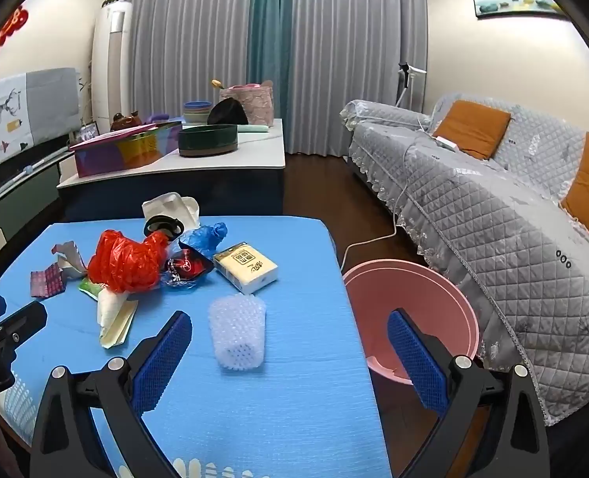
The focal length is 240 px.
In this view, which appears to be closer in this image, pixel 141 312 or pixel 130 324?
pixel 130 324

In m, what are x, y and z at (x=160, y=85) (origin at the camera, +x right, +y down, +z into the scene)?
(-1.261, -1.486, 1.684)

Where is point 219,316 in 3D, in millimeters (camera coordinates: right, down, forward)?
(-76, 77, 225)

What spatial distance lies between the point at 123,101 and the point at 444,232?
2388mm

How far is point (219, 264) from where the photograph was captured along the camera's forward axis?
303 millimetres

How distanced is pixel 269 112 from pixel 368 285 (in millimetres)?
795

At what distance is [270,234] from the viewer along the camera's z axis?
408 millimetres

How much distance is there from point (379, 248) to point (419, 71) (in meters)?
1.791

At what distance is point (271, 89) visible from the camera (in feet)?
2.825

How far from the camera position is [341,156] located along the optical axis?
7.430 ft

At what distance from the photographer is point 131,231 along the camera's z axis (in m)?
0.392

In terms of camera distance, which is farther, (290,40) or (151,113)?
(151,113)

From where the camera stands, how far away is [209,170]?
0.407 metres

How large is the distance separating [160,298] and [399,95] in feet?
8.149

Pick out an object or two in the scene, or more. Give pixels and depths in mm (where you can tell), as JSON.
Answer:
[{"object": "white foam net sleeve", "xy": [237, 333]}, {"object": "pink bin", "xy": [411, 303], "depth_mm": 425}]

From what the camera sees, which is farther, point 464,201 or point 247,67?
point 247,67

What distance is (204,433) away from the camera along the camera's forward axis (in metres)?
0.142

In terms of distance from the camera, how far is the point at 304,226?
1.430 ft
